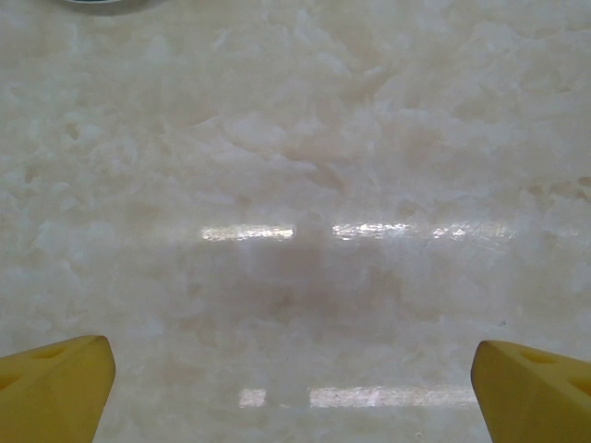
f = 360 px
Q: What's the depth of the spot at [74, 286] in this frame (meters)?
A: Roughly 0.285m.
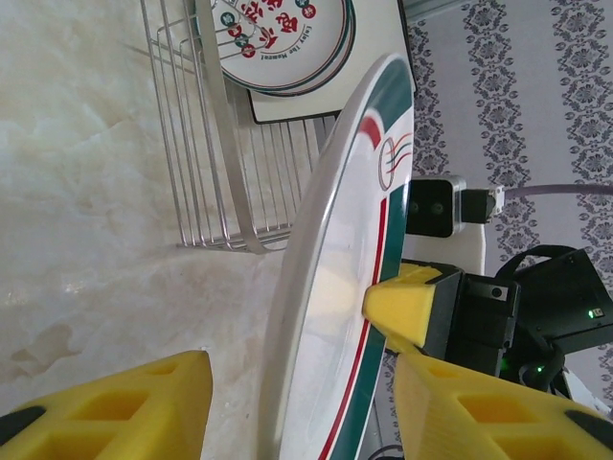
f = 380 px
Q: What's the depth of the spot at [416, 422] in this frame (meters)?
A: Roughly 0.079m.
